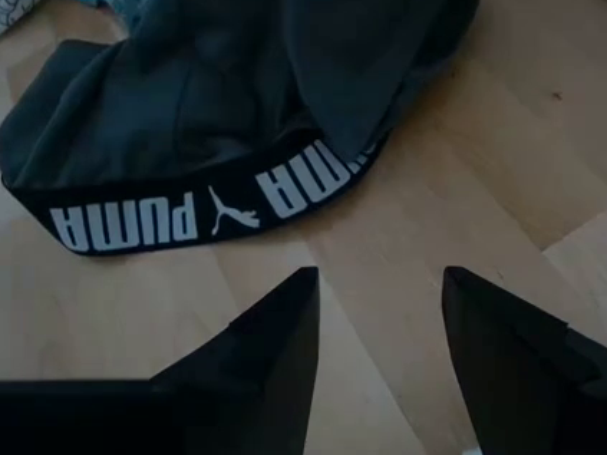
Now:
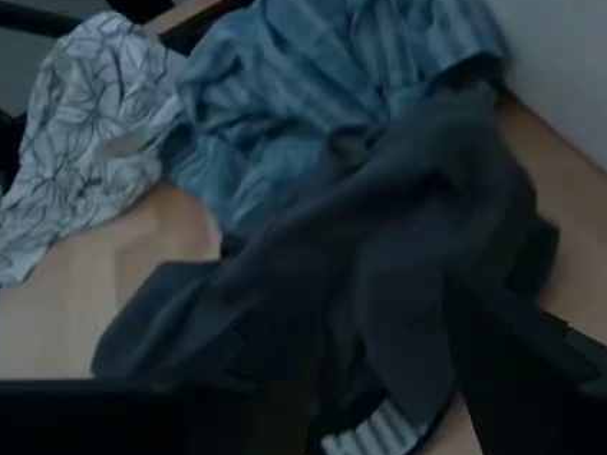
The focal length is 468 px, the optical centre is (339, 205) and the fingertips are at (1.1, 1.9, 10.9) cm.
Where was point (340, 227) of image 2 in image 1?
out of view
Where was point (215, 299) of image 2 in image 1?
[128, 68]
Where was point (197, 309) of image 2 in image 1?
[109, 84]
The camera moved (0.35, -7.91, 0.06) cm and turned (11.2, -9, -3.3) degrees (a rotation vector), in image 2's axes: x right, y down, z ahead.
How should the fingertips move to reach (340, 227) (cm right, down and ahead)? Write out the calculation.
In image 1: out of view, so can't triangulate
Estimated depth ~ 23.2 cm
Right of the camera = (x - centre x) * depth / focal length = (340 - 339) * 23.2 / 468 = 0.0 cm
Down from the camera = (y - centre y) * depth / focal length = (227 - 205) * 23.2 / 468 = 1.1 cm
Offset = (right, down, depth) - fingertips = (0.0, 1.1, 23.2) - (1.1, 1.9, 10.9) = (-1.1, -0.8, 12.3) cm
If I closed now, would that point be between the fingertips? no
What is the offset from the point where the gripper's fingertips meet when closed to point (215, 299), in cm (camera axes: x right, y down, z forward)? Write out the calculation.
In image 1: (128, 68)
Lens distortion: small
With the camera's turn undone = (128, 68) rotated by (-11.2, 9, 3.3) degrees = (222, 159)
Shift in y = 159 - 299 = -140 px
Pixels from centre = 159 - 205 = -46 px
Depth = (focal length * move down - pixels from centre * move ahead) / shift = (468 * (-7.91) - (-46) * 0.06) / (-140) = (-3701.88 - (-2.76)) / (-140) = -3699.12 / (-140) = 26.4 cm
Right of the camera = (x - centre x) * depth / focal length = (215 - 339) * 26.4 / 468 = -7.0 cm
Down from the camera = (y - centre y) * depth / focal length = (299 - 205) * 26.4 / 468 = 5.3 cm
Offset = (right, down, depth) - fingertips = (-7.0, 5.3, 26.4) - (1.1, 1.9, 10.9) = (-8.1, 3.4, 15.5) cm
If I closed now, would that point be between the fingertips? no
